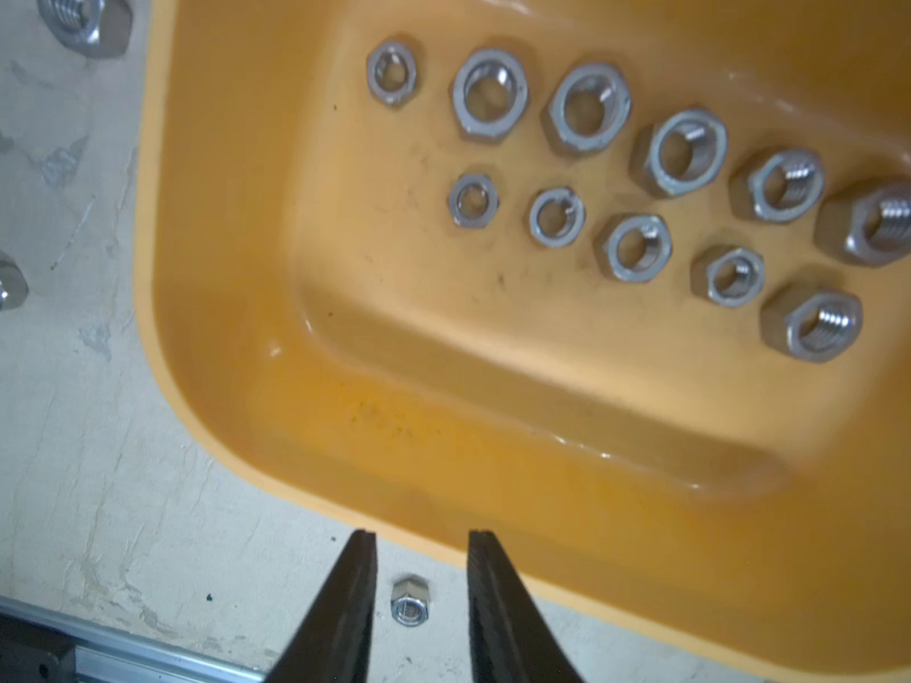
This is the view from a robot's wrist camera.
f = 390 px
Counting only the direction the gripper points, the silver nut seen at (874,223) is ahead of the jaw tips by 7cm.
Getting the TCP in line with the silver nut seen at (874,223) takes 15cm to the right and 6cm up.
